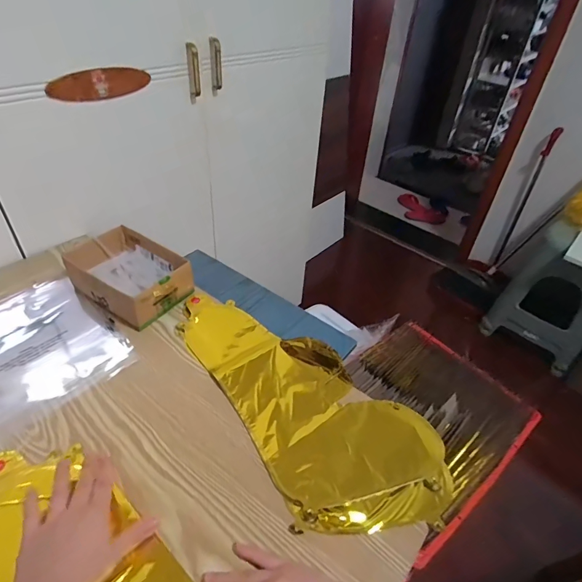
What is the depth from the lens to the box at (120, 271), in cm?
66.9
